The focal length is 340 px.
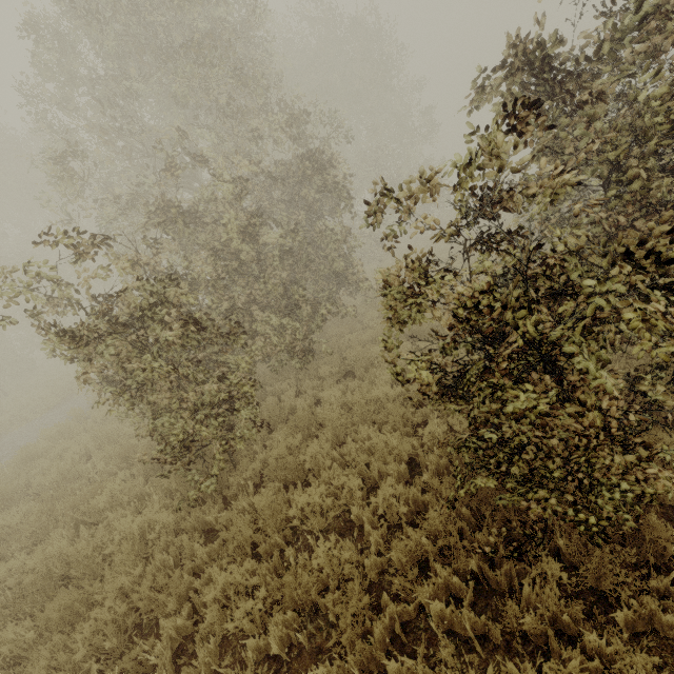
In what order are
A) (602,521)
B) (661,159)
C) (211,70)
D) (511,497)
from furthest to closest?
(211,70) → (661,159) → (511,497) → (602,521)

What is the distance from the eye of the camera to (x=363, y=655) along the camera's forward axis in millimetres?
3020

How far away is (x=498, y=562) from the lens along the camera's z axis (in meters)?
3.52

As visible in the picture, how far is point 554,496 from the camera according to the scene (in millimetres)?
2752

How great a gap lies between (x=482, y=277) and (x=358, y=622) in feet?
34.9

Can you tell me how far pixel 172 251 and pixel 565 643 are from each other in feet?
28.0

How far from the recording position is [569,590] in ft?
9.83

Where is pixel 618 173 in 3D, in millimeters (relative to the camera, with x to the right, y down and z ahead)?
(2989, -1738, 3576)

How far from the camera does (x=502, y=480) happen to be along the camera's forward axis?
122 inches

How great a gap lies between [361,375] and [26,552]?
7.15 meters

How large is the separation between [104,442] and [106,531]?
3.71 meters

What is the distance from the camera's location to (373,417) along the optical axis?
245 inches

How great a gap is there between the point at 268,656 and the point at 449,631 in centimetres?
187

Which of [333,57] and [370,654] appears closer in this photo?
[370,654]

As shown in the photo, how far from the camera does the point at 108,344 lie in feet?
13.0

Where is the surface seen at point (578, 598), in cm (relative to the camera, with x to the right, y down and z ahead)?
(229, 248, 319)

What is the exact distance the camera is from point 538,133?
6.97ft

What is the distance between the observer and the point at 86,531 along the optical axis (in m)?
5.62

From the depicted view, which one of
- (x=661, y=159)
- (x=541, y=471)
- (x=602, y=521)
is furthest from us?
(x=661, y=159)

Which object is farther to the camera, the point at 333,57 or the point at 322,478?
the point at 333,57

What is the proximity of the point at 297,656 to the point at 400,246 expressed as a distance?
2175 cm

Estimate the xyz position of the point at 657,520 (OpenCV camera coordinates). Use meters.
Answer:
(3.43, 1.97, 3.61)

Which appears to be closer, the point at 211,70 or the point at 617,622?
the point at 617,622
